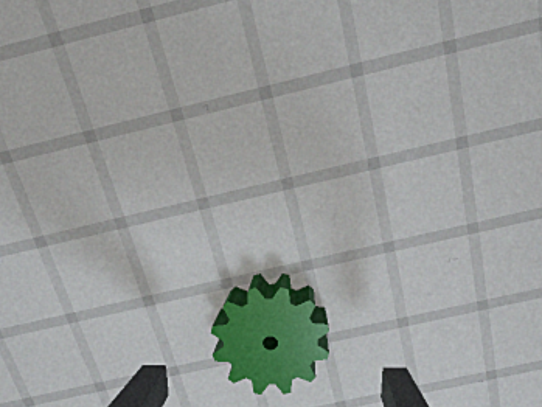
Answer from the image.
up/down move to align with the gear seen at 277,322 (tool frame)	14 millimeters up.
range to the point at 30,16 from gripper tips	174 millimeters.
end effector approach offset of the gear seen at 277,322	23 millimeters.
